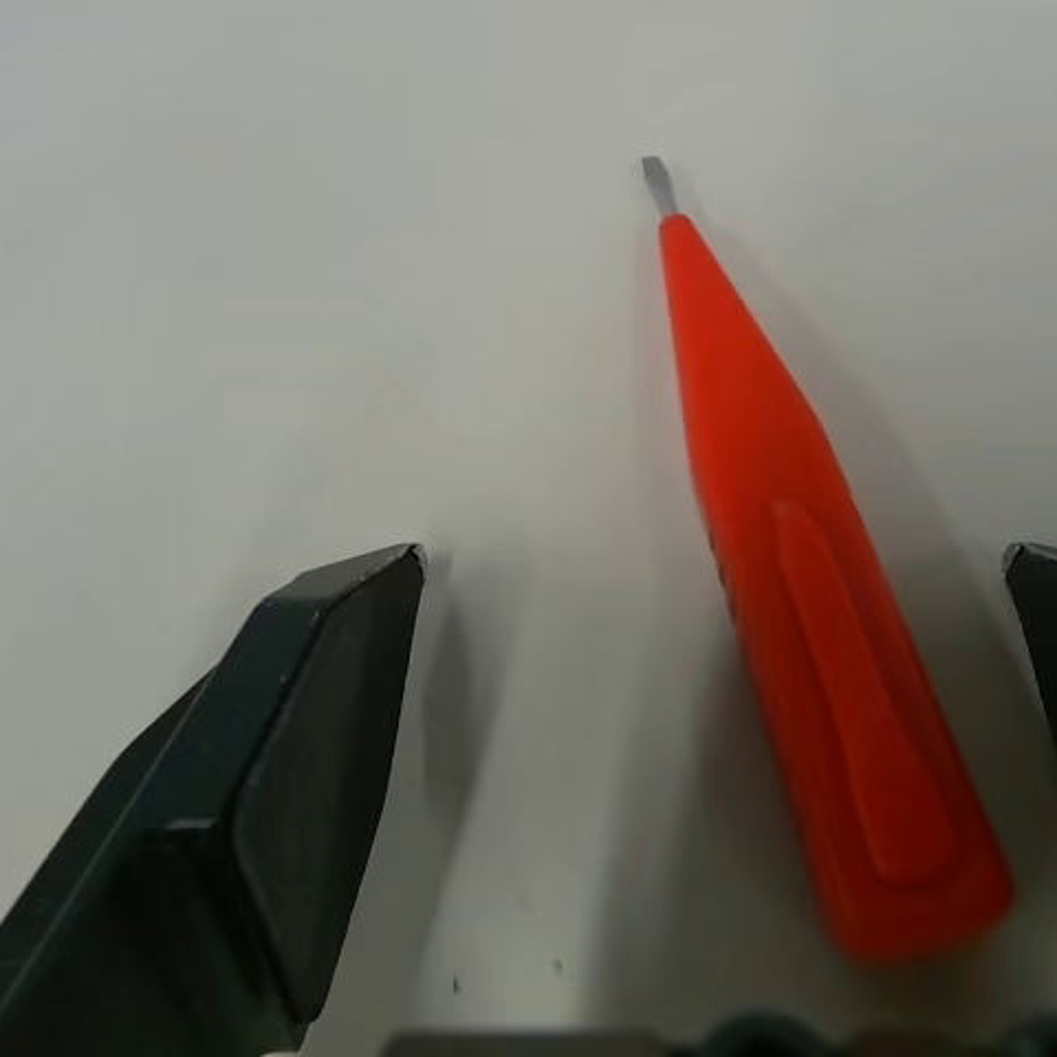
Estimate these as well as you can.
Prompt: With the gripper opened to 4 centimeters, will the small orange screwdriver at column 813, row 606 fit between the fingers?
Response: Yes.

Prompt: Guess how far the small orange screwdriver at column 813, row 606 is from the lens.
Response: The camera is 9 centimeters from the small orange screwdriver at column 813, row 606.

